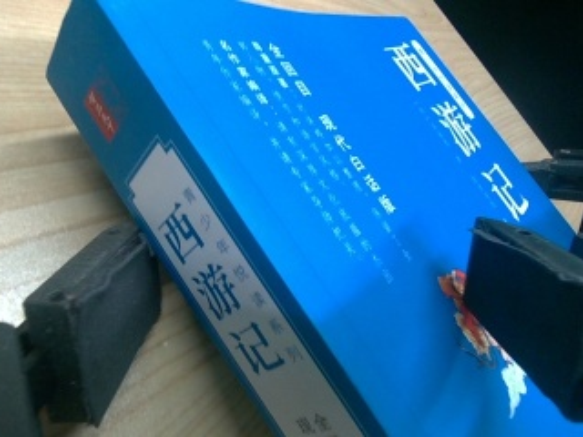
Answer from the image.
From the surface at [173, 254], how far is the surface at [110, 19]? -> Roughly 4.5 cm.
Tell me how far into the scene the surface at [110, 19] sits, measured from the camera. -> Roughly 7.0 cm.
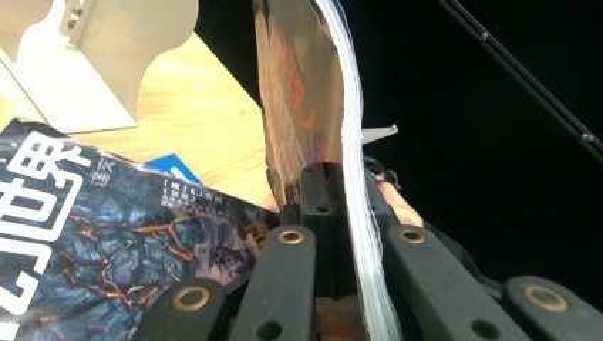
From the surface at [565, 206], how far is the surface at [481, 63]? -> Roughly 55.1 cm.
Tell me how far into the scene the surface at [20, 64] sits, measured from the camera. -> Roughly 30.9 cm.
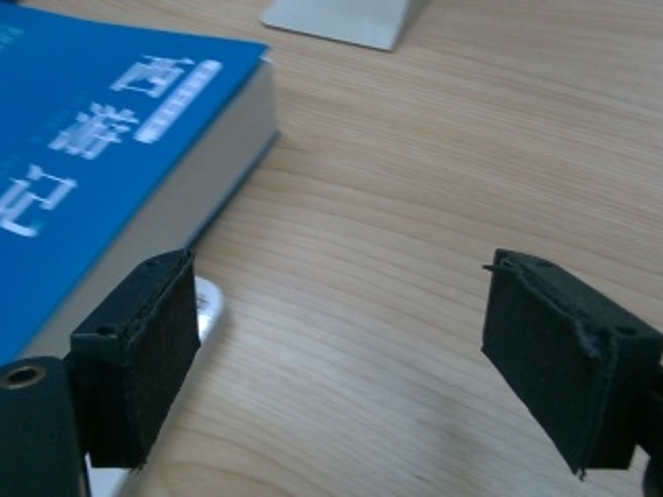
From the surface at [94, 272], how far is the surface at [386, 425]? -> Roughly 9.4 cm.
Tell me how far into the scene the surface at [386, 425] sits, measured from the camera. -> Roughly 13.4 cm.
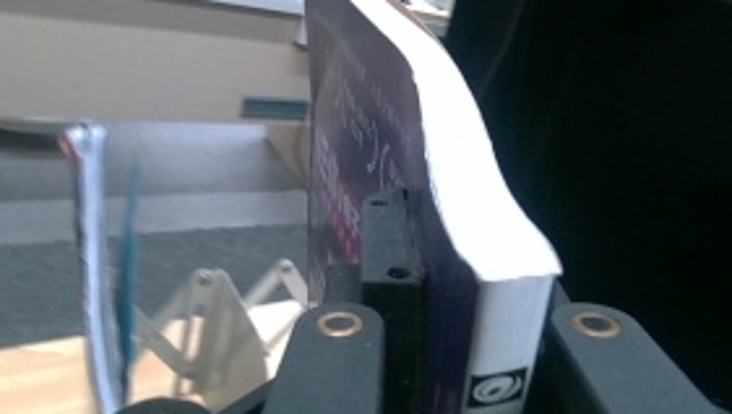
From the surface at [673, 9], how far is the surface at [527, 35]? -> Roughly 37.7 cm.
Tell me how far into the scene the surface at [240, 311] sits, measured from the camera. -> Roughly 40.4 cm.
